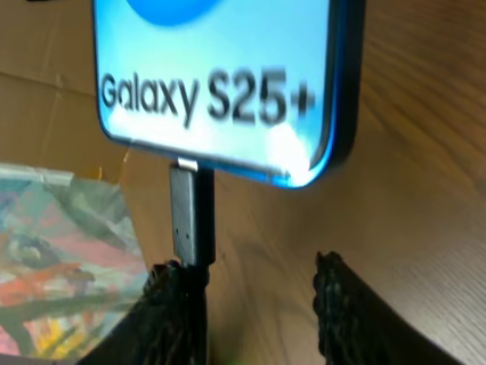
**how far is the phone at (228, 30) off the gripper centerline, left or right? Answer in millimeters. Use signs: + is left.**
2

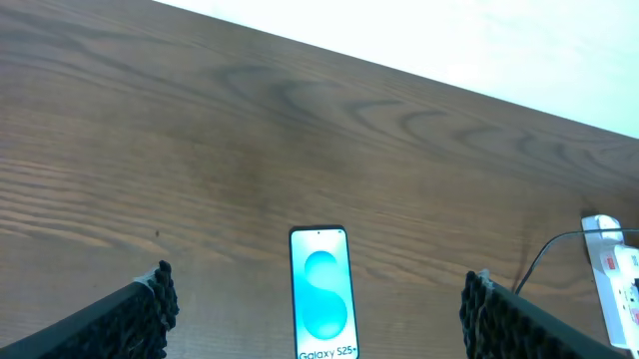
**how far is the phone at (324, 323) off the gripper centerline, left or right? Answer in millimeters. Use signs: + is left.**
-3

